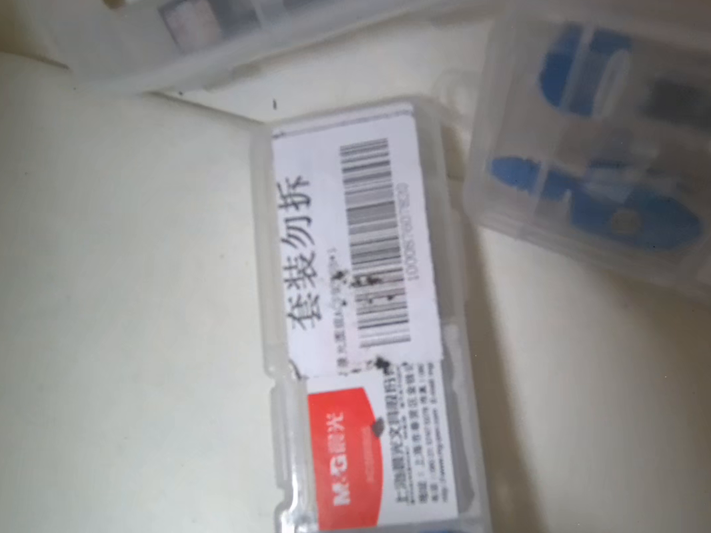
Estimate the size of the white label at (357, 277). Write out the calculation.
True span: about 4.6 cm
Edge pixels: (339, 116), (367, 367)
Span in the image = sqrt((367 - 339)^2 + (367 - 116)^2) = 253 px
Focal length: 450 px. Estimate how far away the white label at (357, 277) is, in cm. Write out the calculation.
Depth = focal length * true span / span in the image = 450 * 4.6 / 253 = 8.2 cm
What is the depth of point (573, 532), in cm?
9.1
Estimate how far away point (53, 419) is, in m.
0.104
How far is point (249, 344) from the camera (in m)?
0.102
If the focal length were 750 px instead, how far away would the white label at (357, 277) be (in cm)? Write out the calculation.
Depth = focal length * true span / span in the image = 750 * 4.6 / 253 = 13.6 cm
